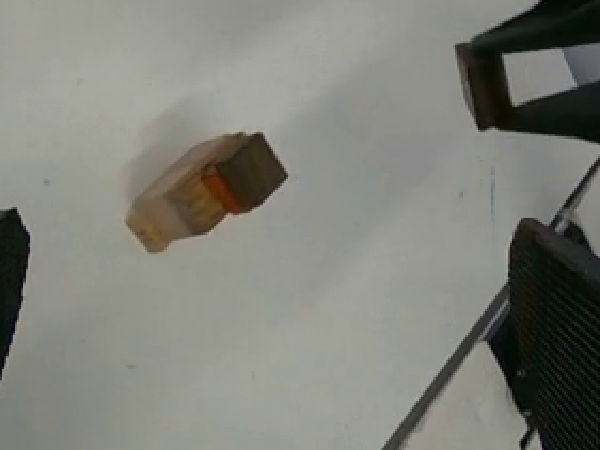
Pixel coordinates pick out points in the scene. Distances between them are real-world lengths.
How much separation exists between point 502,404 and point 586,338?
622mm

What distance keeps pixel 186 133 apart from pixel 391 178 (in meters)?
0.196

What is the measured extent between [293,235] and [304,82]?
0.375 ft

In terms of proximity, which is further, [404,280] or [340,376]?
[404,280]

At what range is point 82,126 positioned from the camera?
0.472 metres

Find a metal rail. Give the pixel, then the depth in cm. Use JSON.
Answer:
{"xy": [428, 402], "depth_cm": 65.1}

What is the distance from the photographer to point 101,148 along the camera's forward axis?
18.86 inches

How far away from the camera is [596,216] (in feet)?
2.836

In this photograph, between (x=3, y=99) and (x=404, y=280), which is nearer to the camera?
(x=3, y=99)

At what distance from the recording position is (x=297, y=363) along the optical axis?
1.843 ft

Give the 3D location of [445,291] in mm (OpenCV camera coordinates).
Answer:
(117, 52, 682)

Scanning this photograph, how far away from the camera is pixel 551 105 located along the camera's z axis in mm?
344

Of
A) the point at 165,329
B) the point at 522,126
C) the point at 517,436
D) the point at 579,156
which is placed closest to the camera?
the point at 522,126

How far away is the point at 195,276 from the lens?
514mm

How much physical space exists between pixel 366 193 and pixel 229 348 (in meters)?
0.174

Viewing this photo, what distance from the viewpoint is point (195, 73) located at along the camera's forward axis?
1.751 feet

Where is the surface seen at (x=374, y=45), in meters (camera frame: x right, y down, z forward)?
(0.060, -0.145, 0.664)

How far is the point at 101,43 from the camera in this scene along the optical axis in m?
0.487
